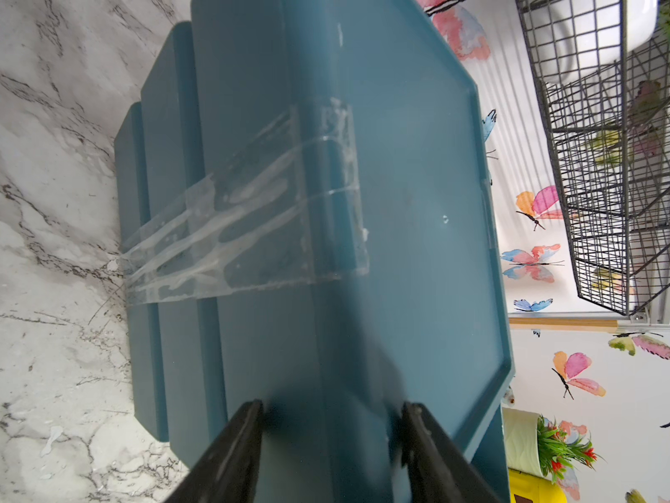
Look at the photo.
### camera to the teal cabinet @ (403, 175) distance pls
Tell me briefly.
About 11.6 centimetres.

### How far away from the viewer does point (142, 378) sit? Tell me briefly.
Somewhere near 19.2 centimetres.

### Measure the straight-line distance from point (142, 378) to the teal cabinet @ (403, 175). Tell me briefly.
I get 21.1 centimetres.

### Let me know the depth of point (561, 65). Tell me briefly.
I'd say 24.2 centimetres.

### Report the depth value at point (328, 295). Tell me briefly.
Its depth is about 7.3 centimetres.

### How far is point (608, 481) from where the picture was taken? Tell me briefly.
The camera is 59.5 centimetres from point (608, 481).

